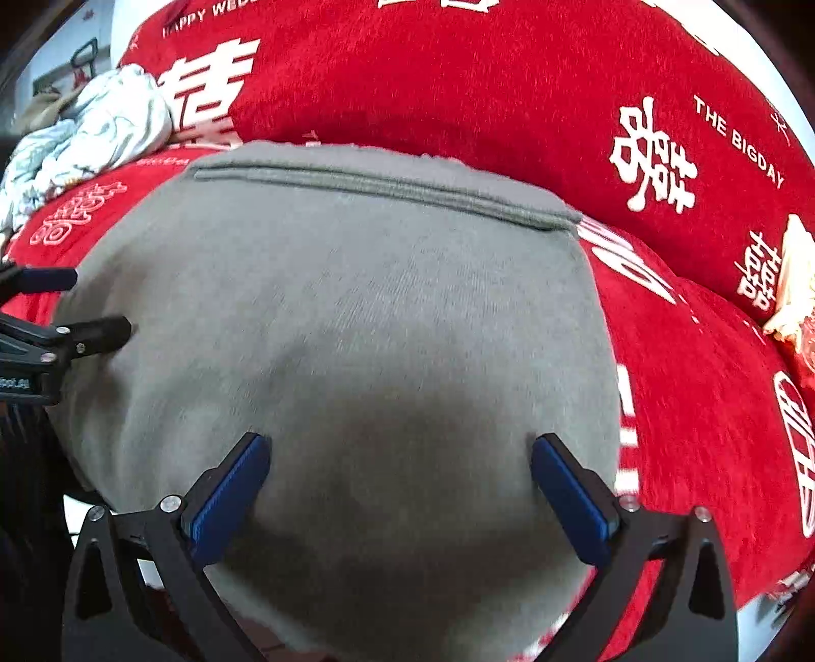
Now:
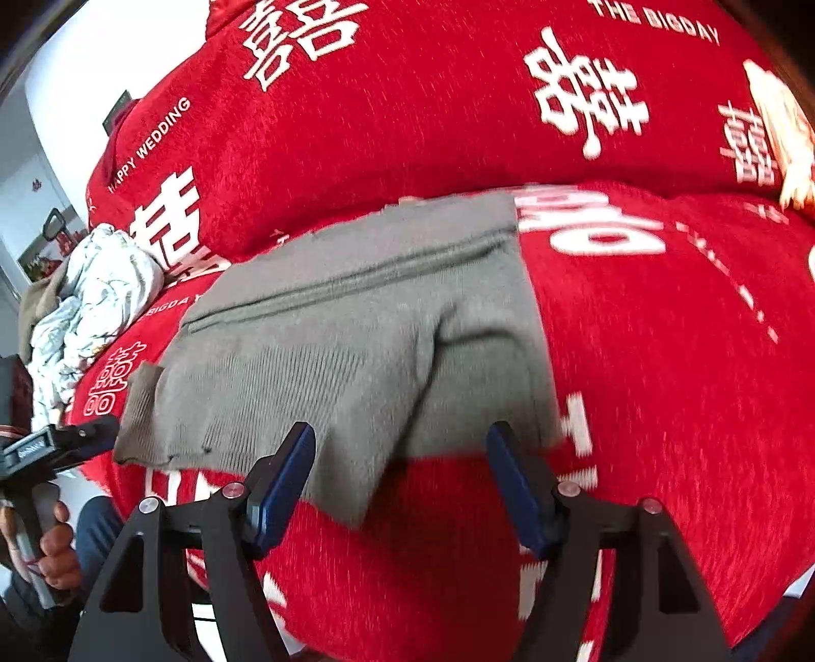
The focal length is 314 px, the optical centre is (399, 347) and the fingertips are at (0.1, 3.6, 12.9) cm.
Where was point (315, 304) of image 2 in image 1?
[368, 196]
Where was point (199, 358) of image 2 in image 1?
[198, 208]
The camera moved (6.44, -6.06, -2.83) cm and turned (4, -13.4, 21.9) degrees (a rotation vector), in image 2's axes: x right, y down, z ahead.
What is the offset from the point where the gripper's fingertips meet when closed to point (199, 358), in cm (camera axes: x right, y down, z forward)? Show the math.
In image 1: (198, 208)
Lens distortion: too large to triangulate
Estimated depth ≈ 26.5 cm
Right of the camera ≈ -19.8 cm
Down from the camera ≈ 1.1 cm
From the fingertips = (right, down, depth) − fingertips = (-19.8, 1.1, 26.5) − (0.1, 3.6, 12.9) = (-19.9, -2.5, 13.6) cm
Would closing now pinch that exact spot? no
